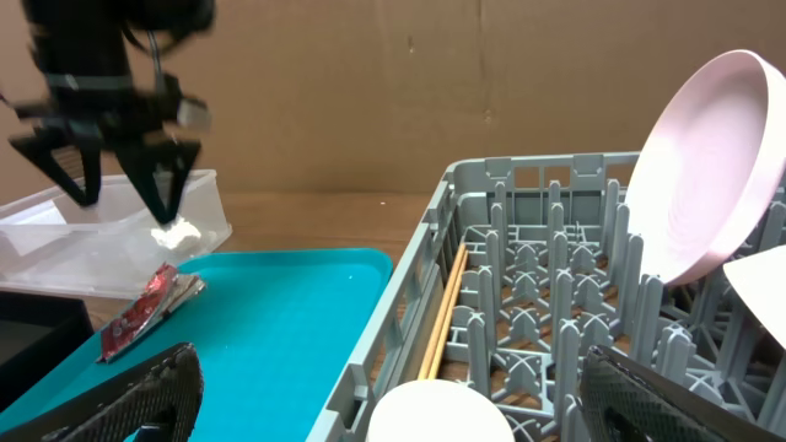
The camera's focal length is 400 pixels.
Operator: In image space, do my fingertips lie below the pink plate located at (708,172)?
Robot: Yes.
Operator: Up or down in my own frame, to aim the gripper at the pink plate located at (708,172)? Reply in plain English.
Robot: In the gripper's own frame, pointing straight at the pink plate located at (708,172) requires the gripper to move down.
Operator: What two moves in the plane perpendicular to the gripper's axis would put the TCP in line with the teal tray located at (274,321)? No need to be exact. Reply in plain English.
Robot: The in-plane displacement from the gripper axis to the teal tray located at (274,321) amounts to 12cm to the left and 20cm down.
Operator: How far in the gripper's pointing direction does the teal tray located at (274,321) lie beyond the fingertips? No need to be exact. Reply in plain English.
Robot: I'd say 26cm.
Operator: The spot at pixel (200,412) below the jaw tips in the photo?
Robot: Yes.
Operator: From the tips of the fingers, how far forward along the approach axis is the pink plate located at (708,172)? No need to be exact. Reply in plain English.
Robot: Approximately 22cm.
